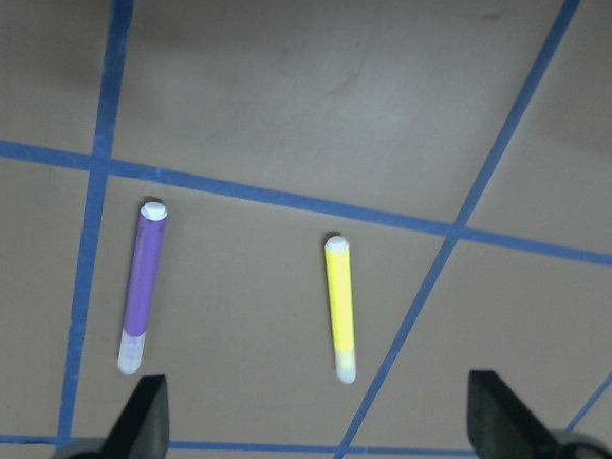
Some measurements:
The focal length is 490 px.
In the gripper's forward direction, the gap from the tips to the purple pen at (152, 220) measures 0.131 m.
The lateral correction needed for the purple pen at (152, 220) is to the left.
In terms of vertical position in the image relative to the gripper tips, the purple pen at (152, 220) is further up.
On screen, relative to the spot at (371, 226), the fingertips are lower.
